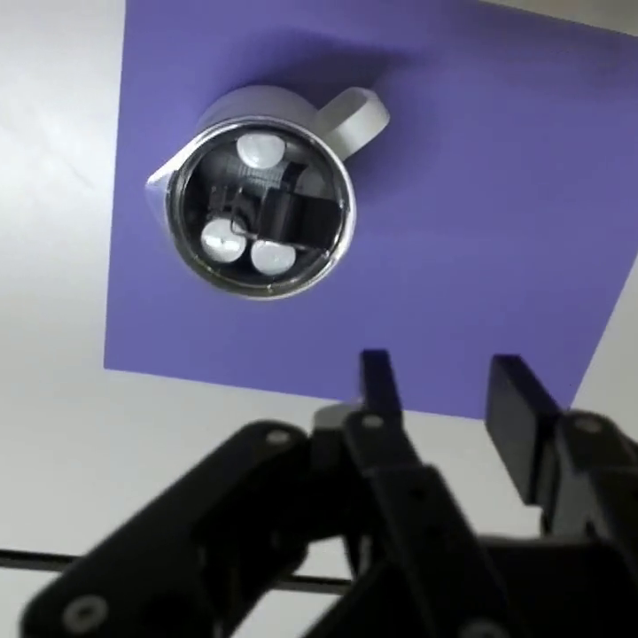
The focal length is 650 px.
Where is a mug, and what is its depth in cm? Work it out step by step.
Location: (249, 193)
Opposite edges: (175, 153), (357, 209)
Span in the image = √((357 − 175)² + (209 − 153)²) = 190 px
True span ≈ 8.2 cm
Depth = focal length × true span / span in the image = 650 × 8.2 / 190 = 28.1 cm
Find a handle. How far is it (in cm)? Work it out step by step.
Location: (352, 118)
Opposite edges: (325, 141), (379, 98)
Span in the image = √((379 − 325)² + (141 − 98)²) = 69 px
True span ≈ 3.1 cm
Depth = focal length × true span / span in the image = 650 × 3.1 / 69 = 29.2 cm
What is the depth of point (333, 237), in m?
0.301
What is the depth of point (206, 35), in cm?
34.4
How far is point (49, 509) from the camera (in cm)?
48.5
